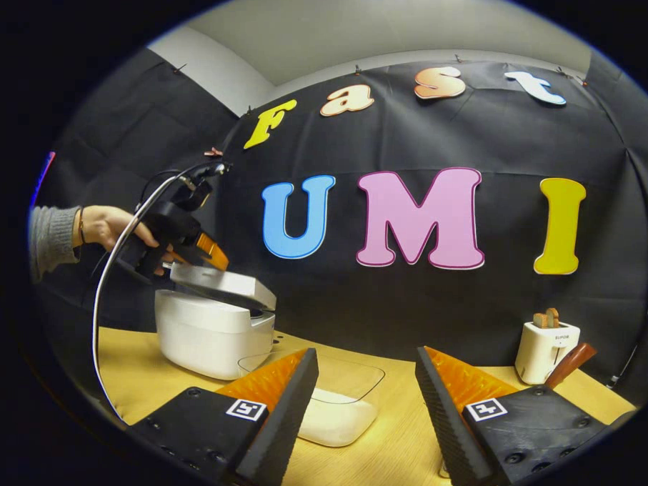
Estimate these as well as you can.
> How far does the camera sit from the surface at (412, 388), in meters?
0.397 meters.
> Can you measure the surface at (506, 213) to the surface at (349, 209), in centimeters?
44.8 centimeters.
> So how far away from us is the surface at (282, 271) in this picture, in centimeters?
79.6 centimeters.
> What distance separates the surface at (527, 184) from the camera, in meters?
0.411 meters.
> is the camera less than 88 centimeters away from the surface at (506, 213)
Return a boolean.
True
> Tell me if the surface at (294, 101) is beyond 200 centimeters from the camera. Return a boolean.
False
